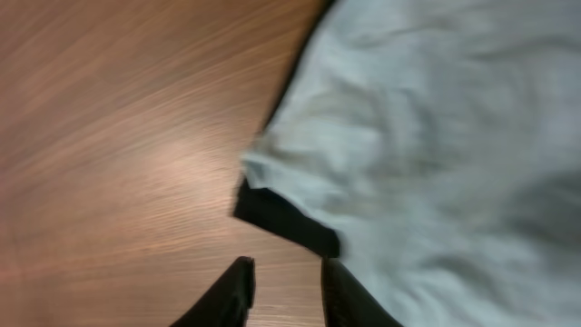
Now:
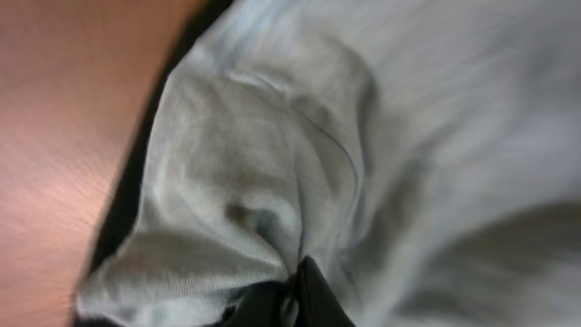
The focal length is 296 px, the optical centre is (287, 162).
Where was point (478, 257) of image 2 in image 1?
[570, 201]
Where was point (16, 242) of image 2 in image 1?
[203, 162]
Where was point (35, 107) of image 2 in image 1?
[219, 76]
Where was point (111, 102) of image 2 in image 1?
[263, 70]
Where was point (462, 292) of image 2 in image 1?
[548, 231]
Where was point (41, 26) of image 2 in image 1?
[226, 24]
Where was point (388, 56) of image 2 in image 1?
[480, 18]
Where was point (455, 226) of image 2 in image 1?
[543, 169]
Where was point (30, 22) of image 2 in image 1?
[221, 22]
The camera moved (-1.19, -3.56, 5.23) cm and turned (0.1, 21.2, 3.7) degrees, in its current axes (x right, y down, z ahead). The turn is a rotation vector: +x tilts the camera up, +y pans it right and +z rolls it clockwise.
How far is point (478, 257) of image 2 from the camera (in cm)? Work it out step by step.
Same point in image 1: (570, 201)
Lens distortion: small
With the camera's turn undone = (570, 201) rotated by (-0.1, -21.2, -3.7) degrees = (411, 182)
Shift in y = 182 - 257 = -75 px
Pixels from centre = 182 - 162 = 20 px
Depth = (focal length * move down - pixels from centre * move ahead) / shift = (296 * (-3.56) - 20 * 5.23) / (-75) = (-1053.76 - 104.6) / (-75) = -1158.36 / (-75) = 15.4 cm
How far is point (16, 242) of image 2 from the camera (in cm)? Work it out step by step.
Same point in image 1: (203, 162)
Lens distortion: small
With the camera's turn undone = (203, 162) rotated by (-0.1, -21.2, -3.7) degrees = (64, 173)
Shift in y = 173 - 242 = -69 px
Pixels from centre = 173 - 162 = 11 px
Depth = (focal length * move down - pixels from centre * move ahead) / shift = (296 * (-3.56) - 11 * 5.23) / (-69) = (-1053.76 - 57.53) / (-69) = -1111.29 / (-69) = 16.1 cm
